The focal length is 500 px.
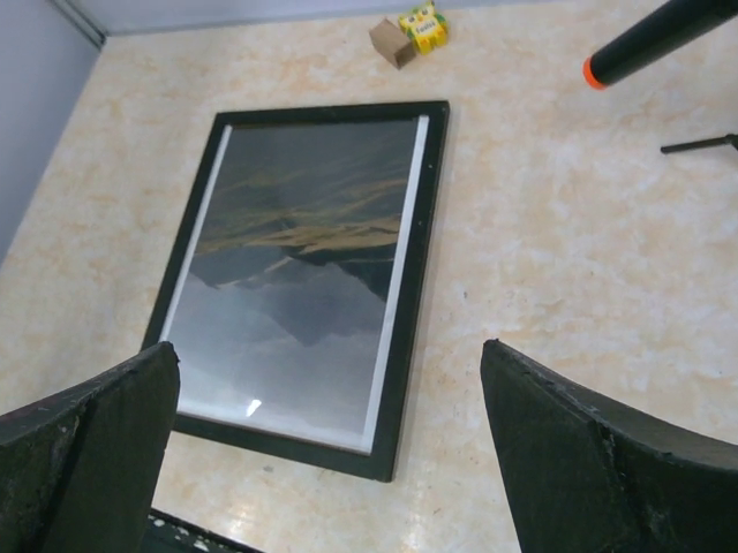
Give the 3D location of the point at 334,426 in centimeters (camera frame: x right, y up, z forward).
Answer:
(-3.6, -15.6, 51.5)

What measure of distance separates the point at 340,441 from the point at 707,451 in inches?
18.33

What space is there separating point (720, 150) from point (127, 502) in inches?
23.65

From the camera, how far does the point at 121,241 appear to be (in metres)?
0.702

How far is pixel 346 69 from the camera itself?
69.4 cm

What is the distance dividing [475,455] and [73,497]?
441 millimetres

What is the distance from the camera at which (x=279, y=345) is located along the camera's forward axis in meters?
0.565

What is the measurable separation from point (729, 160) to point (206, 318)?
589 mm

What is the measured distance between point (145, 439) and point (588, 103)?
594mm

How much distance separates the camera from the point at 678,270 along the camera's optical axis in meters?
0.485

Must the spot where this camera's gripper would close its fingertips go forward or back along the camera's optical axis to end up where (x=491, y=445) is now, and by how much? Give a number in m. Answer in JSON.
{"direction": "forward", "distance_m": 0.328}

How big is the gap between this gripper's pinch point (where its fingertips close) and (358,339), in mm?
395

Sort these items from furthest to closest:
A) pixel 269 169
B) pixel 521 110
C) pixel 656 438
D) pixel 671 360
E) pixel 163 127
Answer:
pixel 163 127, pixel 269 169, pixel 521 110, pixel 671 360, pixel 656 438

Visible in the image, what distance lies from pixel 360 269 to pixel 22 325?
1.715ft

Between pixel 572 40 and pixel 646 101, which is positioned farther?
pixel 572 40

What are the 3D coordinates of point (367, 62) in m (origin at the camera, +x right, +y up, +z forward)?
(-0.004, 0.295, 0.688)

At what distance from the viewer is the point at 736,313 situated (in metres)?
0.459

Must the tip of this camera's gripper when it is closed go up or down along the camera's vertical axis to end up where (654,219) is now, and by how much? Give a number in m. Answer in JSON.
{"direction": "up", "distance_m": 0.078}

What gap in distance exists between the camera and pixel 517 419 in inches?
4.72

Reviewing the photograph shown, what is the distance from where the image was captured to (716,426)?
433 mm

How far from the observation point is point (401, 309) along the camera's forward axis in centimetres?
53.9

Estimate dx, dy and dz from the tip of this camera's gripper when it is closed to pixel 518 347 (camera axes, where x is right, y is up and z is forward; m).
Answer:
(0.159, -0.049, 0.353)

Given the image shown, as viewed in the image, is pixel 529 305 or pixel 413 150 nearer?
pixel 529 305

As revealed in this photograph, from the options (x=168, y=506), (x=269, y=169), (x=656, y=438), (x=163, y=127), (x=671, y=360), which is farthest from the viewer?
(x=163, y=127)

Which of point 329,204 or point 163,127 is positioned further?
point 163,127

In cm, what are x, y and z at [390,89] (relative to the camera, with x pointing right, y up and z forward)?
(2.7, 24.7, 66.1)

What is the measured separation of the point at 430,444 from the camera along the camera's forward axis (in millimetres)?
491
